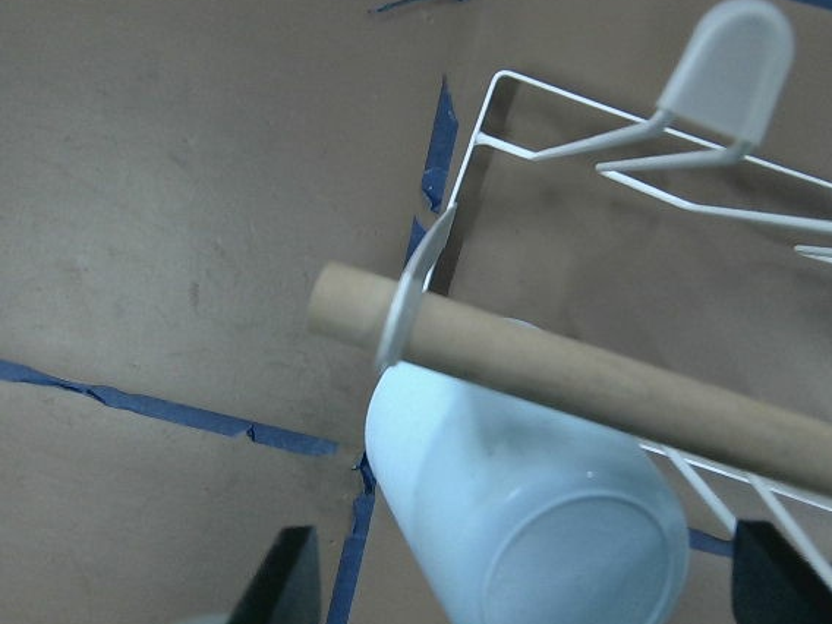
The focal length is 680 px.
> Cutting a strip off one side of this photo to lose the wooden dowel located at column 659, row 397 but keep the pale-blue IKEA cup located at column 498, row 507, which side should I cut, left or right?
Right.
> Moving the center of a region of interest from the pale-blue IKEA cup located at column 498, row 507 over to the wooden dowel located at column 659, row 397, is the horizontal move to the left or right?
Right.
